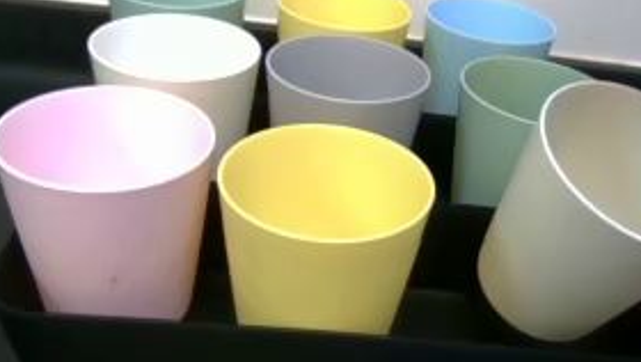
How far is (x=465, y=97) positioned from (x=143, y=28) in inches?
6.68

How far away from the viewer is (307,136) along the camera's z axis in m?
0.303

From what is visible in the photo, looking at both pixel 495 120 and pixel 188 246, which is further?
pixel 495 120

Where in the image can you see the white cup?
(584, 223)

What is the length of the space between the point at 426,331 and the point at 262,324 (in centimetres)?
8.3

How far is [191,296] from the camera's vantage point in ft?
1.068

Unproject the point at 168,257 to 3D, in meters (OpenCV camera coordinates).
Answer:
(-0.057, 0.029, 0.284)

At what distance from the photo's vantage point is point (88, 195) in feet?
0.820

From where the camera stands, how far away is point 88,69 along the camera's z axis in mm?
534

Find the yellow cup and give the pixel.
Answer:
(321,225)

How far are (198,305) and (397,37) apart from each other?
20.7 centimetres

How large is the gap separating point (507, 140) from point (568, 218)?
0.111 m

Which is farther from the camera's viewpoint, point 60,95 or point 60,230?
point 60,95

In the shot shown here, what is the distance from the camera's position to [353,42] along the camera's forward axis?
403mm

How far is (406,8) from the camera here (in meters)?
0.470

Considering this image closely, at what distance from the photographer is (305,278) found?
10.28 inches

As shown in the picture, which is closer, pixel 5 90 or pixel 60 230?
pixel 60 230

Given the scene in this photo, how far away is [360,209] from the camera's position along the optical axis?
30.8 cm

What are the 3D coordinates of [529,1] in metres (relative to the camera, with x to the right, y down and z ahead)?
(0.141, -0.120, 0.491)
